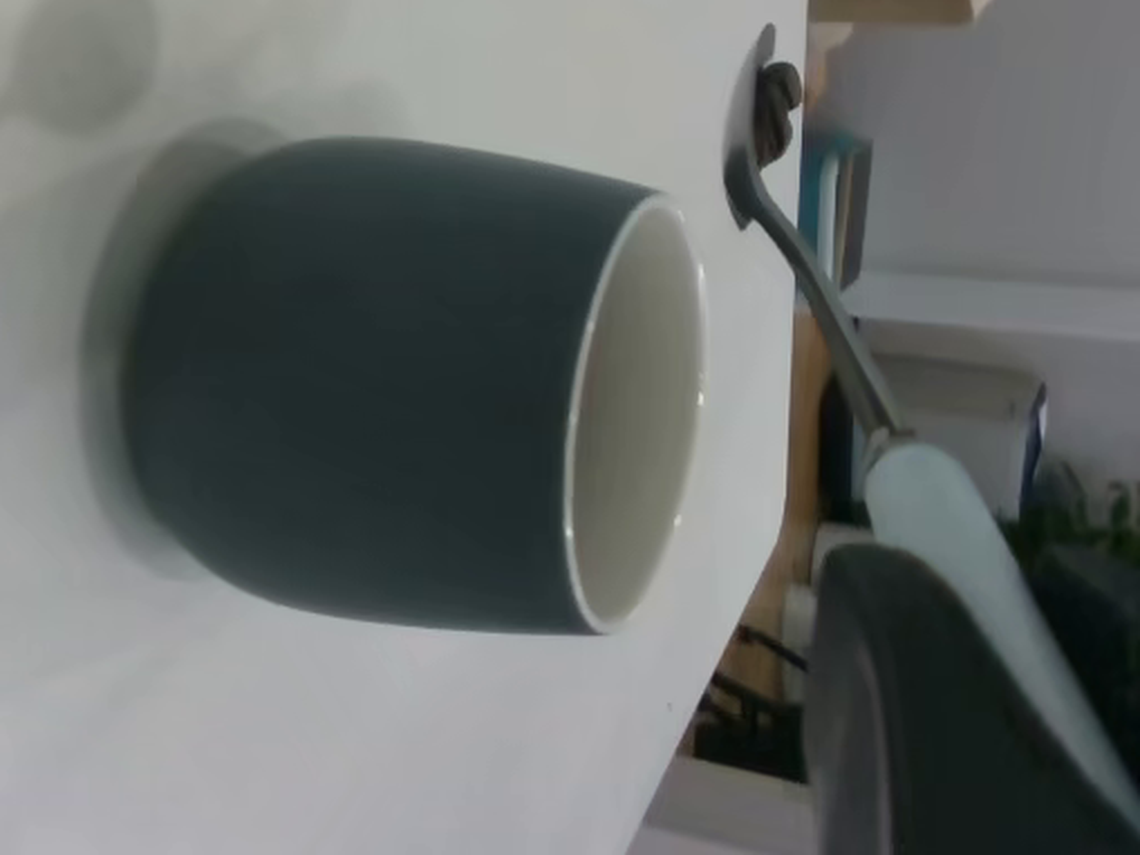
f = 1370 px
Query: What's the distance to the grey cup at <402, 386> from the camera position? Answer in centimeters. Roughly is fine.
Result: 23
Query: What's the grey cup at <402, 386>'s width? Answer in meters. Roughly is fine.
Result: 0.12
